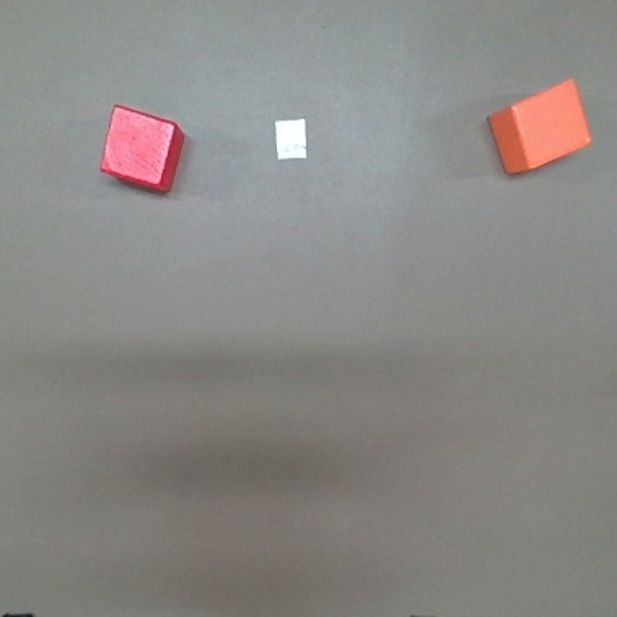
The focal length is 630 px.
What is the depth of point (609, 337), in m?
0.56
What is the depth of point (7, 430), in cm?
57.8
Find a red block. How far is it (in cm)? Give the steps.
Pixel: (145, 142)
Opposite edges: (106, 139), (178, 159)
Span in the image = sqrt((178 - 106)^2 + (159 - 139)^2) = 75 px
Physical span ≈ 5.7 cm
Depth = focal length * physical span / span in the image = 630 * 5.7 / 75 = 47.9 cm
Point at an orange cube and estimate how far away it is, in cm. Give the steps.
Pixel: (542, 126)
Opposite edges: (528, 98), (554, 159)
Span in the image = sqrt((554 - 528)^2 + (159 - 98)^2) = 66 px
Physical span ≈ 5.0 cm
Depth = focal length * physical span / span in the image = 630 * 5.0 / 66 = 47.7 cm
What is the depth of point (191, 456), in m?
0.59
